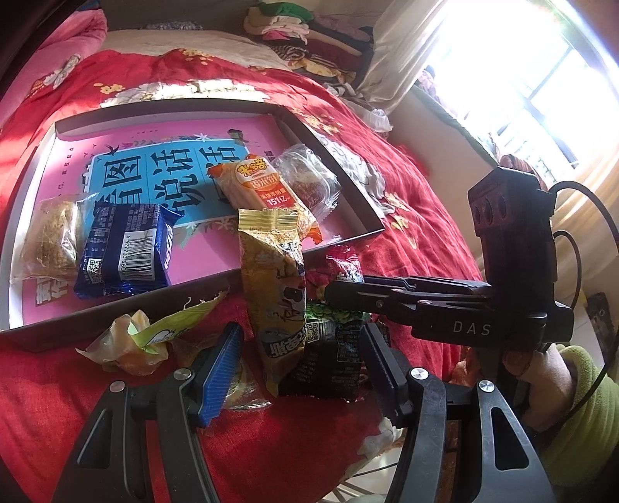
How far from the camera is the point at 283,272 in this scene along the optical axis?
4.34 inches

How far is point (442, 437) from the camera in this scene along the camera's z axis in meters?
0.045

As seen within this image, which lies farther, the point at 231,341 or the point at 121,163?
the point at 121,163

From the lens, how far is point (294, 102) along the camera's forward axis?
404 millimetres

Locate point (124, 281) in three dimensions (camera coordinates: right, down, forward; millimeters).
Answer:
(-98, 9, 103)

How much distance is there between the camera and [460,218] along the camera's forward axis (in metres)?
1.359

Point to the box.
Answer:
(360, 231)

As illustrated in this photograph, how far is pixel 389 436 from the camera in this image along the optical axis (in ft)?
0.494

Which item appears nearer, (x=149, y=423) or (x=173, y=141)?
(x=149, y=423)

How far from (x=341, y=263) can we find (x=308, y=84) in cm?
58.8

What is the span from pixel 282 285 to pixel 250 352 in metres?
0.057

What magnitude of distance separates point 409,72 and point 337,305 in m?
1.848

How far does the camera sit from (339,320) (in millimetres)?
149

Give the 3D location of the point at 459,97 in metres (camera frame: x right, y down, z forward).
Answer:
(1.284, -1.395, 1.305)

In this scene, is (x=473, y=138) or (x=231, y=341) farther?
(x=473, y=138)

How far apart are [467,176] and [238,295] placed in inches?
65.75

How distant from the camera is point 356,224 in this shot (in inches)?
8.88

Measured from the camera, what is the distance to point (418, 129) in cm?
136.8
